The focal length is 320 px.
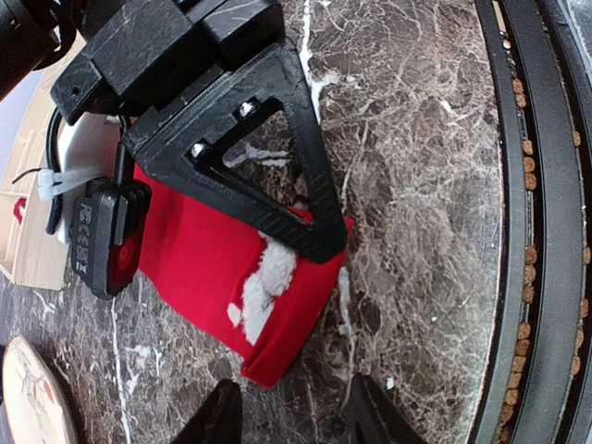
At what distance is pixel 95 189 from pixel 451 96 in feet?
0.563

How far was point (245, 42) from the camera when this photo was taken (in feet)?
0.255

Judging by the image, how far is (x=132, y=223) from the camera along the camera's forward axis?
124mm

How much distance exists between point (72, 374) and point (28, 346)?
0.057m

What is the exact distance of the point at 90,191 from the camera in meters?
0.115

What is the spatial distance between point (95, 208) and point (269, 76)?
8.3 cm

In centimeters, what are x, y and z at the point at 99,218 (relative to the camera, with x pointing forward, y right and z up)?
(11.0, -7.4, 0.2)

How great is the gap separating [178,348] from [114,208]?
10.2 cm

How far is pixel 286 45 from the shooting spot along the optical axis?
0.289 ft

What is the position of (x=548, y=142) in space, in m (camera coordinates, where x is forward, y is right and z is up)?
(0.112, 0.123, 0.038)

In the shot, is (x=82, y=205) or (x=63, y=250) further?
(x=63, y=250)

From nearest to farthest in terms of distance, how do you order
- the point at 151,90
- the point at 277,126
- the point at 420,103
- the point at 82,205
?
the point at 151,90
the point at 82,205
the point at 420,103
the point at 277,126

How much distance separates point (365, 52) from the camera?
0.165m

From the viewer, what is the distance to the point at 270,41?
3.46 inches

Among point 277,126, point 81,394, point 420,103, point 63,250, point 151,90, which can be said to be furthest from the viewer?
point 63,250

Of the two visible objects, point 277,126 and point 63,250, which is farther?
point 63,250

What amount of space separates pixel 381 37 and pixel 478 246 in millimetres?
131

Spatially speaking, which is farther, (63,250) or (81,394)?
(63,250)

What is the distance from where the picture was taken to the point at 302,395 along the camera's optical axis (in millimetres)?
136

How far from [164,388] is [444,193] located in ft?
0.632

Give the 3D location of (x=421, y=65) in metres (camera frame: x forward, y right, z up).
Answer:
(0.148, 0.072, 0.086)

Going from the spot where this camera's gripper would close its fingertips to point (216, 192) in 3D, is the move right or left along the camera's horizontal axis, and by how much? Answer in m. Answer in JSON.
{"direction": "left", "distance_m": 0.027}

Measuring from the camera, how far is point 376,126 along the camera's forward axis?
0.498 feet

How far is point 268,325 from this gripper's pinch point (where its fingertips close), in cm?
4.5

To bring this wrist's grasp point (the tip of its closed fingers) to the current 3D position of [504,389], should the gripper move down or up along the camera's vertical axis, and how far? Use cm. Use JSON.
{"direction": "down", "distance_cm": 1.8}

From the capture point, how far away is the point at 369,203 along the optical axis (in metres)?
0.145

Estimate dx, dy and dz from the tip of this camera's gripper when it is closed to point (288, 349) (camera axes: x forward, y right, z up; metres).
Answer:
(0.039, -0.002, -0.002)
